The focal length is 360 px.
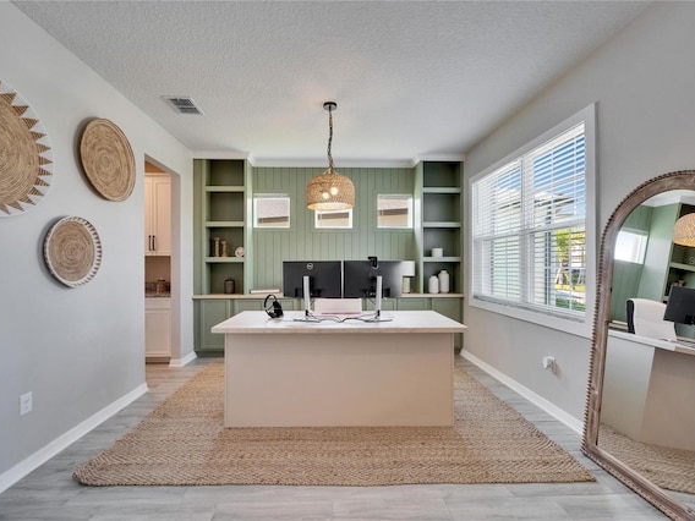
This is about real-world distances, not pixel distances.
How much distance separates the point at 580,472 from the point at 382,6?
296cm

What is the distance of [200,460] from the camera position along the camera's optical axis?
221 cm

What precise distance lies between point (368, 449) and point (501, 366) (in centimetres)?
209

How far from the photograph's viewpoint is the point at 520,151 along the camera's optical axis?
3405 mm

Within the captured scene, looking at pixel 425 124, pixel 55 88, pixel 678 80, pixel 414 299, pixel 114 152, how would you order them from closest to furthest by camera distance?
1. pixel 678 80
2. pixel 55 88
3. pixel 114 152
4. pixel 425 124
5. pixel 414 299

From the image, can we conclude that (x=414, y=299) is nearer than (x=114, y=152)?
No

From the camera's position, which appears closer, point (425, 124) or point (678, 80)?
point (678, 80)

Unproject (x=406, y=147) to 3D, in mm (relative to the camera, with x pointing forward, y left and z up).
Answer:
(4542, -753, 1443)

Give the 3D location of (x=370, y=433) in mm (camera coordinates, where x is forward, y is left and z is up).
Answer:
(2581, -163, -1257)

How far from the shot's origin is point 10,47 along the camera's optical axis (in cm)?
201

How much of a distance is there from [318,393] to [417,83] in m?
2.58

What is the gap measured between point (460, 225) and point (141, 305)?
3.97 meters

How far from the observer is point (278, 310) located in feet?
9.71

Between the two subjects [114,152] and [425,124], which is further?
[425,124]

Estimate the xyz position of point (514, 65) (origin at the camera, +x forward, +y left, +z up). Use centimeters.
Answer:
(265, -124, 145)

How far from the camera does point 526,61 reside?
261 cm

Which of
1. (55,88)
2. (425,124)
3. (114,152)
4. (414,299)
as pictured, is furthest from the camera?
(414,299)

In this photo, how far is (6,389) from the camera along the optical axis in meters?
1.96

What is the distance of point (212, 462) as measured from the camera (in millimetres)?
2186

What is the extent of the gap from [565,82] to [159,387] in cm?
457

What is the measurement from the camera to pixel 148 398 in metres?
3.29

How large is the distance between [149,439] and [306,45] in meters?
2.93

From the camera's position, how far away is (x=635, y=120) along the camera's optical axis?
2198mm
